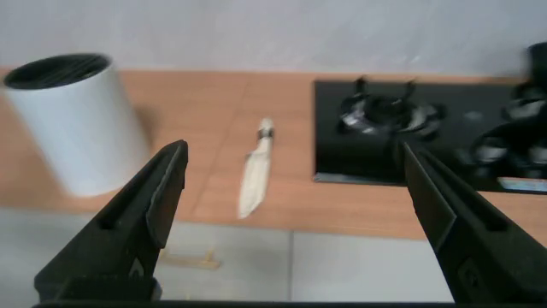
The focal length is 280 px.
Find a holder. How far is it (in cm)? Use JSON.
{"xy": [77, 119], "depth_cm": 40.0}
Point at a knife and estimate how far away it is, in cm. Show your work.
Location: (255, 168)
Edge pixels: (244, 166), (269, 171)
Apparent size = √((269 − 244)² + (171 − 166)²) = 25 px
Real size ≈ 4.4 cm
Depth = focal length × real size / apparent size = 280 × 4.4 / 25 = 49.3 cm
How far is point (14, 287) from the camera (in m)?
0.378
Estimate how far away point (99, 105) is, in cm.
42.7
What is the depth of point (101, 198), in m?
0.468
